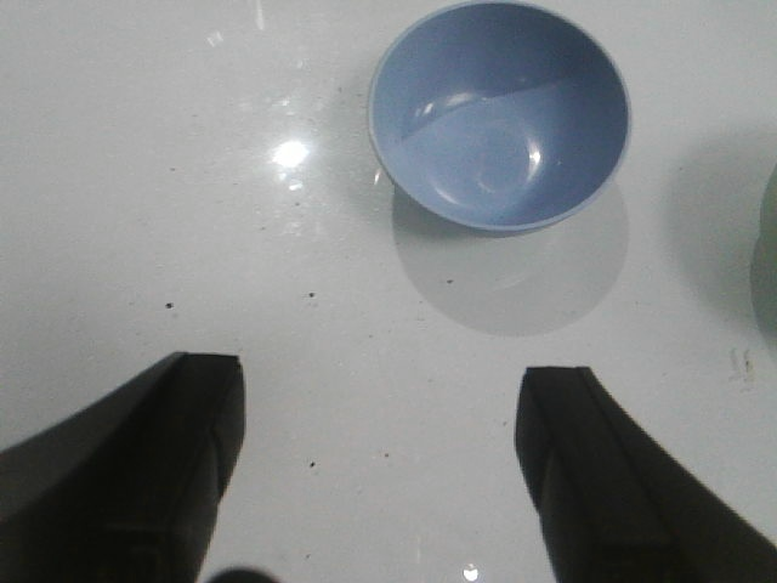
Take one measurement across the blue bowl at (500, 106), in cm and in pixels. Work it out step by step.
Real size ≈ 13.3 cm
Edge pixels: (376, 75), (621, 156)
Size in pixels = √((621 − 376)² + (156 − 75)²) = 258 px
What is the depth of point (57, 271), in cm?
33.7
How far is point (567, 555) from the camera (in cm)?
8.3
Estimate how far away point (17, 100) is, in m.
0.37
